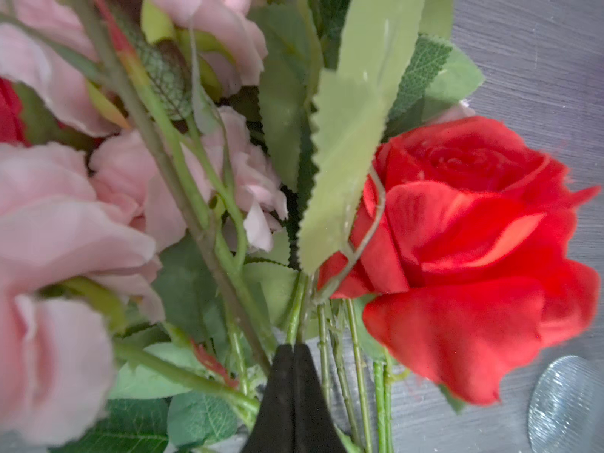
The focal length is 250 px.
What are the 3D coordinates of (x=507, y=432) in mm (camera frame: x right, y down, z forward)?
(160, 151, 211)

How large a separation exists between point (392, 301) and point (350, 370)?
0.105 meters

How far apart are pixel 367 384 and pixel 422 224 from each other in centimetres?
13.3

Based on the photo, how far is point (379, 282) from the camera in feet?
0.266

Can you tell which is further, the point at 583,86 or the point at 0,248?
the point at 583,86

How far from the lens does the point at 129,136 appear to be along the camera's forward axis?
74 mm

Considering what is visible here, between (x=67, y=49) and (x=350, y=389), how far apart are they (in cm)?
19.5

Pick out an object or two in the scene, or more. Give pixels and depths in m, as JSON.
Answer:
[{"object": "red rose", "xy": [468, 243], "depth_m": 0.071}]

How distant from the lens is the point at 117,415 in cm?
11.9

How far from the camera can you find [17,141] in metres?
0.072

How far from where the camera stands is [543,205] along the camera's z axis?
0.068 m

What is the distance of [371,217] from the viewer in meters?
0.080

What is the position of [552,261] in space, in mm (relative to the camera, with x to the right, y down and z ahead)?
(65, 8, 69)

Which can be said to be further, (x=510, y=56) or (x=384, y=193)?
(x=510, y=56)

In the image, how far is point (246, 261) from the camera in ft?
0.392

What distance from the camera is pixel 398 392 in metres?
0.177

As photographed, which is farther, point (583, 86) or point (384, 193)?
point (583, 86)

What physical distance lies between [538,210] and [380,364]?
0.420 feet
